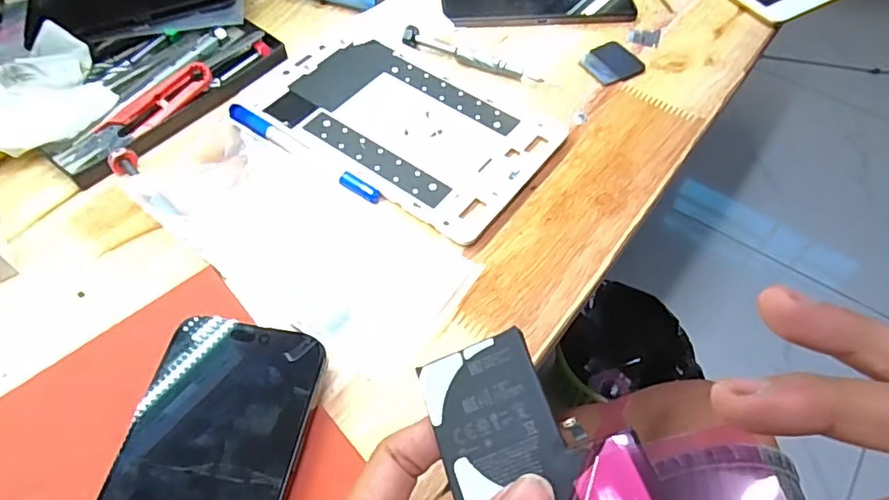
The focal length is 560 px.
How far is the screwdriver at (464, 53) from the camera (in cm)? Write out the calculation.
Edges: (404, 28), (543, 83)
Physical size parallel to the image plane ≈ 11.3 cm
Size in pixels = √((543 − 404)² + (83 − 28)²) = 149 px
Distance = focal length × physical size ÷ size in pixels = 560 × 11.3 ÷ 149 = 42.5 cm
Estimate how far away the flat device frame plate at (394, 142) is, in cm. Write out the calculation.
Edges: (284, 66), (504, 209)
Physical size parallel to the image plane ≈ 18.1 cm
Size in pixels = √((504 − 284)² + (209 − 66)²) = 262 px
Distance = focal length × physical size ÷ size in pixels = 560 × 18.1 ÷ 262 = 38.7 cm
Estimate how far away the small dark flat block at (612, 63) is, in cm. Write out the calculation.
Edges: (579, 61), (644, 69)
Physical size parallel to the image plane ≈ 5.1 cm
Size in pixels = √((644 − 579)² + (69 − 61)²) = 65 px
Distance = focal length × physical size ÷ size in pixels = 560 × 5.1 ÷ 65 = 43.9 cm
